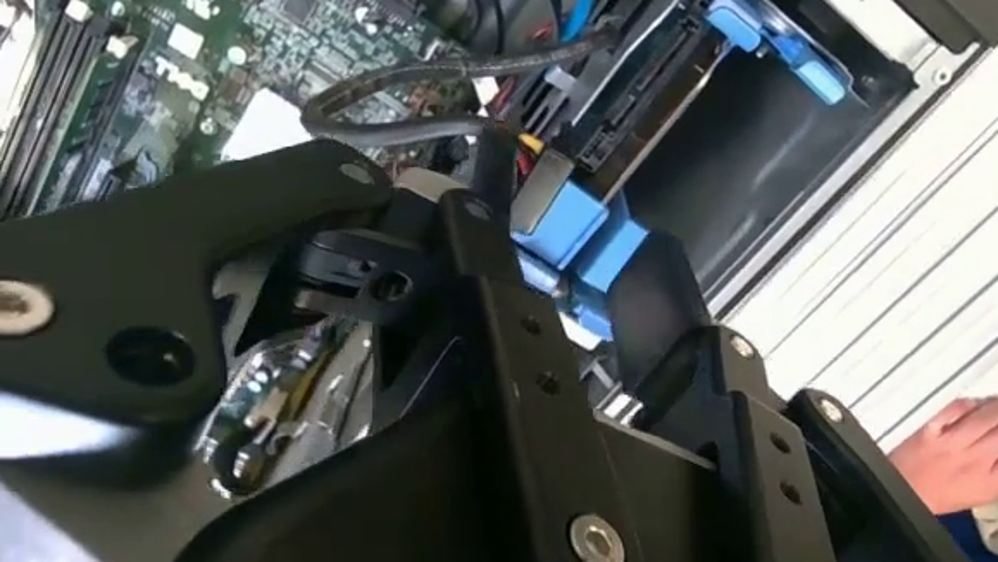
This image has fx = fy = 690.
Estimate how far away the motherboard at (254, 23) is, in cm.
31.8
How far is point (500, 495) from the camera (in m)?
0.071
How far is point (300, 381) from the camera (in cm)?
39.6
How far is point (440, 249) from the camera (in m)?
0.107
